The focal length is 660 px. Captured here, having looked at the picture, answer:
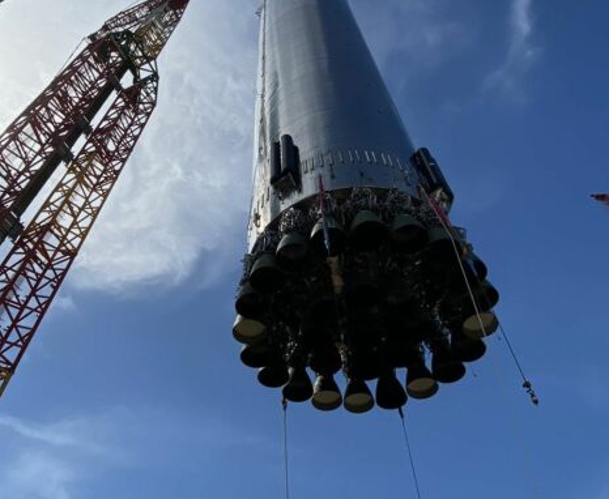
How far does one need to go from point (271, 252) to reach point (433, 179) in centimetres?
631

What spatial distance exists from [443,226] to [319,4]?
53.5ft

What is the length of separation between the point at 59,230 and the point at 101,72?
11964 mm

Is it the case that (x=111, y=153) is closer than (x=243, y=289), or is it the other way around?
(x=243, y=289)

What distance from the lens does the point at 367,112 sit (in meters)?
25.0

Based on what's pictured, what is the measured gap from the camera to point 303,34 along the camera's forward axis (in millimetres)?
29944

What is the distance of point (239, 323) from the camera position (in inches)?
882

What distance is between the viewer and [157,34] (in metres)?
46.0

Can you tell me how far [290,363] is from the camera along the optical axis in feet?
80.7

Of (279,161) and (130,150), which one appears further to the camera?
(130,150)

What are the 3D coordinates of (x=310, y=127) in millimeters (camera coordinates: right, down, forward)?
(192, -4469, 24346)

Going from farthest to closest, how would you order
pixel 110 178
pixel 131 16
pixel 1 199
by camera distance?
pixel 131 16 > pixel 110 178 > pixel 1 199

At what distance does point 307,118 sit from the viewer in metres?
24.8

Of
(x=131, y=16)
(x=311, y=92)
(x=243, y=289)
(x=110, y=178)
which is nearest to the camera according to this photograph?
(x=243, y=289)

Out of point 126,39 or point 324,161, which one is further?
point 126,39

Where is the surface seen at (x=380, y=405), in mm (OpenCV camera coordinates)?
(2843, 5860, 24589)

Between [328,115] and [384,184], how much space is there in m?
4.16

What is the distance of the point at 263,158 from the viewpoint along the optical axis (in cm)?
2659

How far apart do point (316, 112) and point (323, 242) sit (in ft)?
20.7

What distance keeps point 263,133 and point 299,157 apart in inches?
194

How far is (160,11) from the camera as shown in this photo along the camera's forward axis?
4666 centimetres

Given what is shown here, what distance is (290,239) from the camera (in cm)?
2112

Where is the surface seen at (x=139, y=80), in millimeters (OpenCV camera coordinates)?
(-10679, -10876, 42275)
